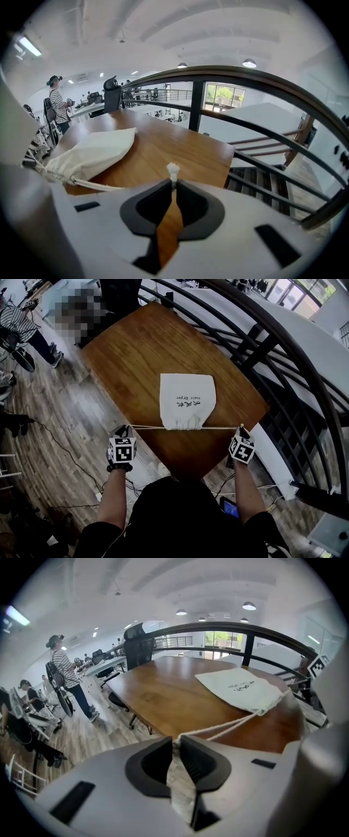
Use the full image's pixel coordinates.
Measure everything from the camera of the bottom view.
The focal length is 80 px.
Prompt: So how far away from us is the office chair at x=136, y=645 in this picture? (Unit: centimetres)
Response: 86.5 cm, roughly.

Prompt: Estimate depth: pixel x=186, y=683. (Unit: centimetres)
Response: Pixel x=186, y=683 sits about 31.8 cm away.

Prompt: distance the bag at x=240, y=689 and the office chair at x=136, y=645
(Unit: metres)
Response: Straight line: 1.110 m.

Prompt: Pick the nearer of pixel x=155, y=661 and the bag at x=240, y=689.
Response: The bag at x=240, y=689 is nearer.

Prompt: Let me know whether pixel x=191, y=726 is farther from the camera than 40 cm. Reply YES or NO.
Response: NO

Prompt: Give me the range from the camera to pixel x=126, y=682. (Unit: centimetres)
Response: 39.8 cm or so.

